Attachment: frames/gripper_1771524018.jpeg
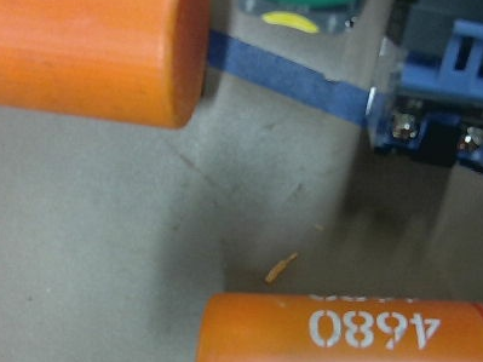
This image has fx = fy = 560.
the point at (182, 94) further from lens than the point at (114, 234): no
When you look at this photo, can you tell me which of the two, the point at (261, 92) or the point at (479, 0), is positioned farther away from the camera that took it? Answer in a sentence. When the point at (261, 92) and the point at (479, 0) are compared by camera distance, the farther is the point at (261, 92).
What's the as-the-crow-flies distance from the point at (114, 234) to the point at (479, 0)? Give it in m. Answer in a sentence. The estimated distance from the point at (479, 0) to the point at (114, 234) is 0.124 metres.
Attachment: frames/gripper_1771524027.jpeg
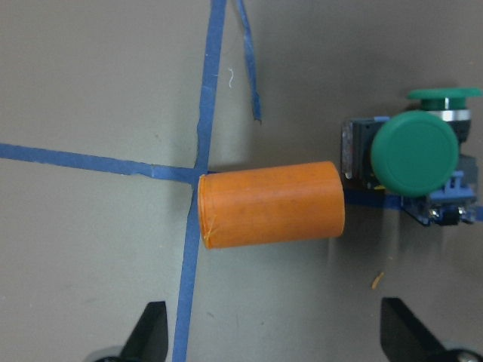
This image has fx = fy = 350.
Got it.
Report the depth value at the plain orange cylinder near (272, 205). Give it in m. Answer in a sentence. The plain orange cylinder near (272, 205) is at a depth of 0.194 metres.
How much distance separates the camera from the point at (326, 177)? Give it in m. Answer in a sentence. The distance from the camera to the point at (326, 177) is 0.196 metres.
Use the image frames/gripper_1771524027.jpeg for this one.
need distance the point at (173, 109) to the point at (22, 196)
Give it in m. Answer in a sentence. The segment joining the point at (173, 109) and the point at (22, 196) has a length of 0.121 metres.
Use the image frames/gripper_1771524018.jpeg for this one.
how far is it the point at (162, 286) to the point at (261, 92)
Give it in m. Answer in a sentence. The distance of the point at (162, 286) from the point at (261, 92) is about 0.071 metres.
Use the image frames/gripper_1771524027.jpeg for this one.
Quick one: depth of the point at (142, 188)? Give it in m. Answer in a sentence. The point at (142, 188) sits 0.237 metres from the camera.
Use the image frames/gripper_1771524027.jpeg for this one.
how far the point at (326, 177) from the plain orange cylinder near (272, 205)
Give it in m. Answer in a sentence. The estimated distance from the plain orange cylinder near (272, 205) to the point at (326, 177) is 0.034 metres.
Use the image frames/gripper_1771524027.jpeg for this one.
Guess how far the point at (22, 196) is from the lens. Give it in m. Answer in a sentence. The range from the camera to the point at (22, 196) is 0.239 metres.
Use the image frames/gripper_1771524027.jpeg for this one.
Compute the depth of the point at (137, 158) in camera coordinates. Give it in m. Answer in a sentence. The camera's distance to the point at (137, 158) comes out to 0.234 metres.
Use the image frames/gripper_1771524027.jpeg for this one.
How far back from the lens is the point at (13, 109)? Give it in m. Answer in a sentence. The camera is separated from the point at (13, 109) by 0.230 metres.
